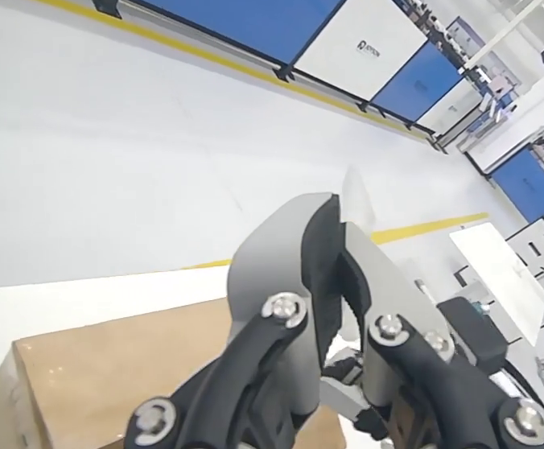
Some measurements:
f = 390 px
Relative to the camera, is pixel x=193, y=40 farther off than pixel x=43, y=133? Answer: yes
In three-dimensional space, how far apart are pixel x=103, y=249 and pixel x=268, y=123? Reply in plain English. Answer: That's roughly 5.1 feet.
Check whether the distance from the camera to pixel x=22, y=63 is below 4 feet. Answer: no
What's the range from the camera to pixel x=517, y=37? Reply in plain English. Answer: Maybe 18.9 feet.
